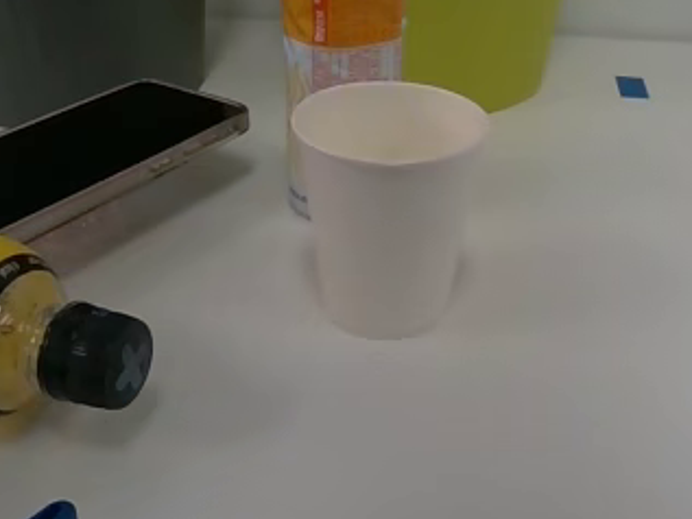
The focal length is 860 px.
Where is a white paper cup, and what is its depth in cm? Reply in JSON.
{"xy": [385, 188], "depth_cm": 29.0}
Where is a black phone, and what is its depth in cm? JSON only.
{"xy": [46, 173], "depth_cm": 35.0}
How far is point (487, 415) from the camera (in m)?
0.304
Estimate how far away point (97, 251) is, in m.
0.382
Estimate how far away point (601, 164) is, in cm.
47.3
